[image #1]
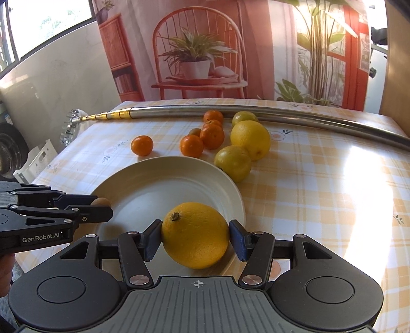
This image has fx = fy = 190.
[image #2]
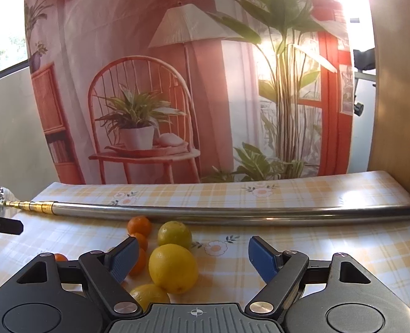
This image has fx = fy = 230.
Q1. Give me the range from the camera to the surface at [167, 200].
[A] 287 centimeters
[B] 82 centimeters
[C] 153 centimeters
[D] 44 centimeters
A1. [D]

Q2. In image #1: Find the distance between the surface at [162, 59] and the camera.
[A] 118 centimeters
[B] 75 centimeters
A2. [B]

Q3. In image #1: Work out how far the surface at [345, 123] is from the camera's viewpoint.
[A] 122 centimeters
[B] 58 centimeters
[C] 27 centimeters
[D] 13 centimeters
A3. [C]

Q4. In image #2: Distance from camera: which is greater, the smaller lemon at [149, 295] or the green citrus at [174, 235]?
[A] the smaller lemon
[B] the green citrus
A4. [B]

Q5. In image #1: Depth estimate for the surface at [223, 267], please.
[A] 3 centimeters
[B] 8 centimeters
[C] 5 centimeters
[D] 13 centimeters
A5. [D]

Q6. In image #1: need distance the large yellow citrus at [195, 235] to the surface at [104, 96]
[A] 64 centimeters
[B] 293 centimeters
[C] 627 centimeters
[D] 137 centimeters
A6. [D]

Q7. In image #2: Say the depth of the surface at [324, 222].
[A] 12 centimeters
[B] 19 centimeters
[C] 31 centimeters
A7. [C]

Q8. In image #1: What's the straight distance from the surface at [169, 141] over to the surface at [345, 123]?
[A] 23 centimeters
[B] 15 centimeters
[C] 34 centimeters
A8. [C]

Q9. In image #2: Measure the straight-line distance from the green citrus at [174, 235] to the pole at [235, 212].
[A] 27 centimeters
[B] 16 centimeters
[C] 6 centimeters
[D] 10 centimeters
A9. [D]

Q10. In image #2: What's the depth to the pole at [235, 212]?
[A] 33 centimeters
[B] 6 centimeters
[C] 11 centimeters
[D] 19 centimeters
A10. [A]

